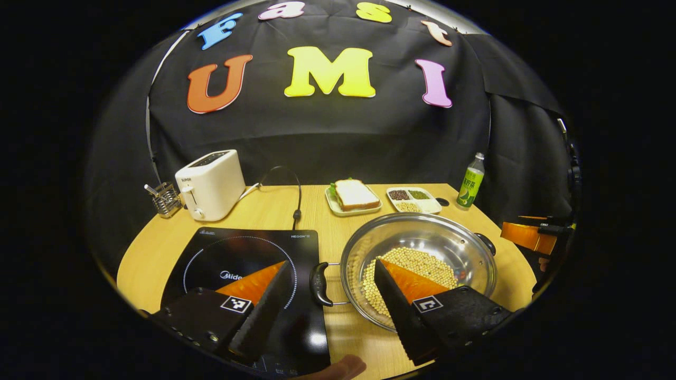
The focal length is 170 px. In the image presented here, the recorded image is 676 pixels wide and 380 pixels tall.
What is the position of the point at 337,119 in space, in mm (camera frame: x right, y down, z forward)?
(5, -313, 575)

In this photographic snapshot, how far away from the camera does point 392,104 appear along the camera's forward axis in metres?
0.547

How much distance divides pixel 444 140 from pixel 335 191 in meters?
0.565

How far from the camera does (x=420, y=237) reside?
0.962 ft

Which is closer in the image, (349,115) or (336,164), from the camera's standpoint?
(349,115)

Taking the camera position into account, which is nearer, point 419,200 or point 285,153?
point 419,200

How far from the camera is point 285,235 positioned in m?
0.308

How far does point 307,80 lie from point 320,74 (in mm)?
61

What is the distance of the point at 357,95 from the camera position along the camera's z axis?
535mm

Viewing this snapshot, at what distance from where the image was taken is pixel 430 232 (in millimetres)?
290

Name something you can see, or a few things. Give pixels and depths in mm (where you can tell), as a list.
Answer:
- black induction cooktop (243, 255): 240 mm
- plate (362, 211): 443 mm
- round wooden table (348, 232)
- black handle (319, 284): 191 mm

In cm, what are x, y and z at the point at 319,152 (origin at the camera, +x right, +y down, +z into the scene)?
(-6.6, -17.5, 62.9)

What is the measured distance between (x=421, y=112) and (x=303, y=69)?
512 mm

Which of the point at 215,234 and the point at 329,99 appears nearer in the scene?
the point at 215,234

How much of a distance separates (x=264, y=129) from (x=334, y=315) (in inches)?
26.41

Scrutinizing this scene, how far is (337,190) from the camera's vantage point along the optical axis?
0.497 metres

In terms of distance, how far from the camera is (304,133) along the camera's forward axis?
0.591 meters

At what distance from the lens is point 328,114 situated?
0.566m
